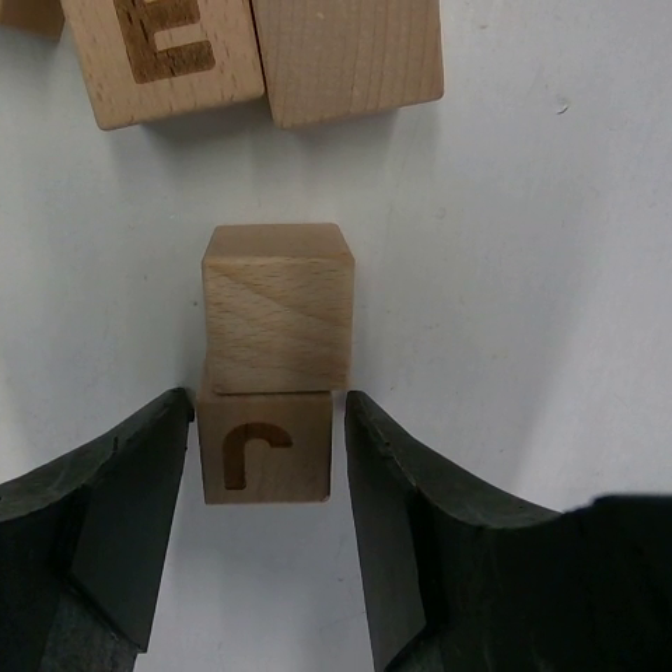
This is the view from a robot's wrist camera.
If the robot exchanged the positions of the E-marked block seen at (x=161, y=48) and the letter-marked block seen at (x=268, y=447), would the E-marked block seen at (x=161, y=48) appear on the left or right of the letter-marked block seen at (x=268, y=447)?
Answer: right
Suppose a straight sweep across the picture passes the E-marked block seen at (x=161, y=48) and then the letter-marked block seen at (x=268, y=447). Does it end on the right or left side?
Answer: right
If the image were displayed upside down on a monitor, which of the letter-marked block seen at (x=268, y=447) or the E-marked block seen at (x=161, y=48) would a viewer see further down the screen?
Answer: the E-marked block
